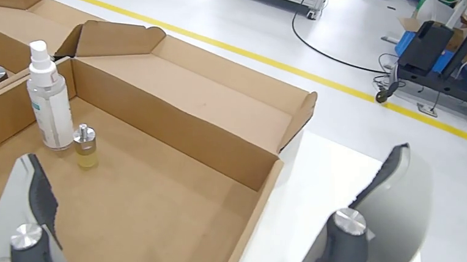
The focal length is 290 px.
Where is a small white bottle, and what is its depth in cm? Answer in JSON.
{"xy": [47, 87], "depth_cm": 32.1}
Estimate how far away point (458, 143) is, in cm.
158.4
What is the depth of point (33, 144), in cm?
38.3
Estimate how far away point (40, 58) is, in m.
0.303
